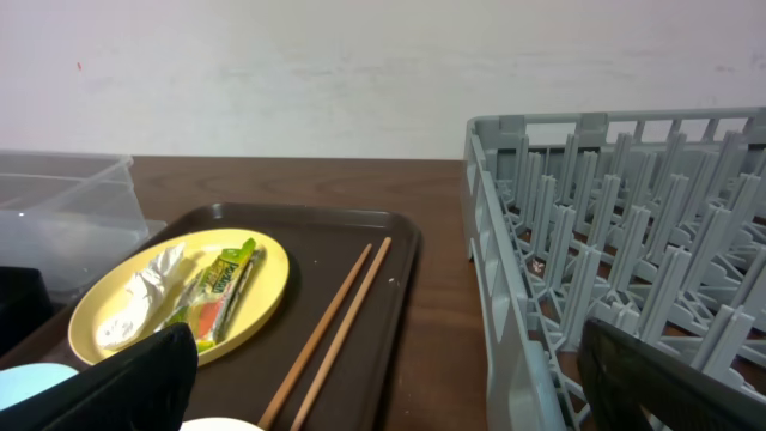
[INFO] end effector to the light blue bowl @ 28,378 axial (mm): 106
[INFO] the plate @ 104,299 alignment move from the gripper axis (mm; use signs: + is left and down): (257, 150)
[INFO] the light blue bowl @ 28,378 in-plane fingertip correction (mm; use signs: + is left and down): (224, 127)
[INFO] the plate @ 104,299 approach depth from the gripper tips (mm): 218
